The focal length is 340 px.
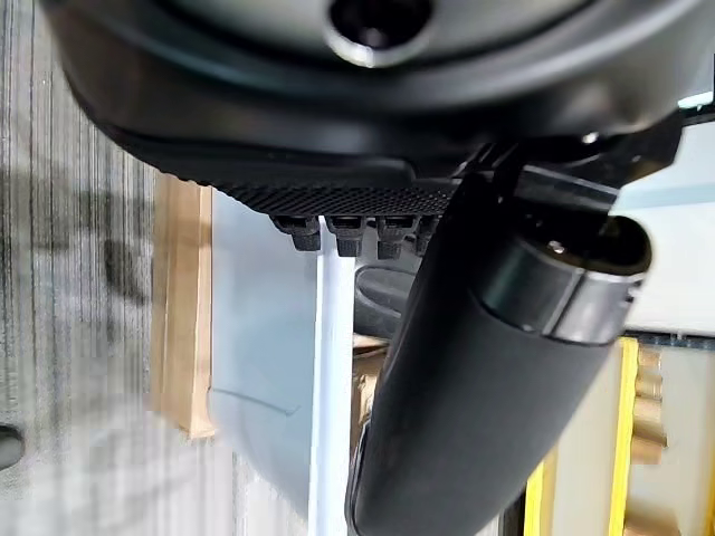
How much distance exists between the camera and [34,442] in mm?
497

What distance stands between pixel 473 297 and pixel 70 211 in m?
0.669

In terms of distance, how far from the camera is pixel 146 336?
610 millimetres

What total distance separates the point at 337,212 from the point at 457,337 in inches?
2.59

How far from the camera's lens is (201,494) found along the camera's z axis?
0.717m

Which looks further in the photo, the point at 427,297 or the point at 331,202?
the point at 331,202

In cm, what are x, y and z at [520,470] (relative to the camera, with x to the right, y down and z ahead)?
(3.2, 4.1, 7.4)

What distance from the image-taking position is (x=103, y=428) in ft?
1.865

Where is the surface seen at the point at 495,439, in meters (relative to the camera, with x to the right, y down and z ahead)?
(0.025, 0.033, 0.070)

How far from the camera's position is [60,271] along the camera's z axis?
509mm

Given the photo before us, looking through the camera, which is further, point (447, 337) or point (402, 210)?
point (402, 210)

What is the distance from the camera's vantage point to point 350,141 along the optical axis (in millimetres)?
53

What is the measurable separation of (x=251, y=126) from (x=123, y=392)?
28.17 inches

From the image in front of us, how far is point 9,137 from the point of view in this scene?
17.71 inches

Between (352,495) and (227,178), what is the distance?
0.313ft

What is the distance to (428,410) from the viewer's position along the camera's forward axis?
0.073 metres

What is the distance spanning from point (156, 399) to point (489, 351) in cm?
73.0

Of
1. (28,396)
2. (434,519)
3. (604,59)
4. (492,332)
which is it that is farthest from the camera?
(28,396)

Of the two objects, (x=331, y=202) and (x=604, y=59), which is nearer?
(x=604, y=59)

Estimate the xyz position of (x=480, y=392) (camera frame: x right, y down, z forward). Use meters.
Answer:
(0.021, 0.022, 0.066)

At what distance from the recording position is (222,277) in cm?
48.0

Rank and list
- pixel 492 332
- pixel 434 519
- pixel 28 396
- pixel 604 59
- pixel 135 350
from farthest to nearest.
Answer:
pixel 135 350
pixel 28 396
pixel 434 519
pixel 492 332
pixel 604 59

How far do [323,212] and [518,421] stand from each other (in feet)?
0.273
